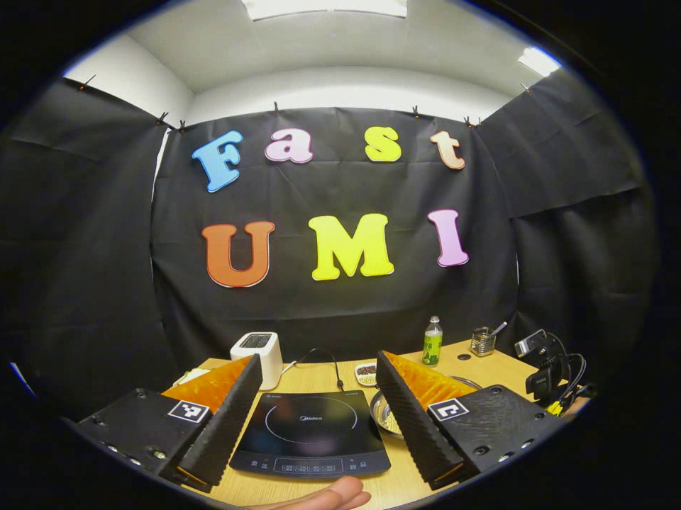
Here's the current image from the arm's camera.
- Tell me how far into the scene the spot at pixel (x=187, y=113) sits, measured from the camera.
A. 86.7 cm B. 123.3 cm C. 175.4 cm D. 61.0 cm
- B
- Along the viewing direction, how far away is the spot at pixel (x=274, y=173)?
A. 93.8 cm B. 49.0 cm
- A
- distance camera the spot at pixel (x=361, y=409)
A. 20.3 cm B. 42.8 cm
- B
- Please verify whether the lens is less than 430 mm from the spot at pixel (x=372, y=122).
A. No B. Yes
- A
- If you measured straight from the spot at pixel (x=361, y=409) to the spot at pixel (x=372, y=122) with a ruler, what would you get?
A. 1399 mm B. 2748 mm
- A
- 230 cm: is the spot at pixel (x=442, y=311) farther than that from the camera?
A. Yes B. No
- B
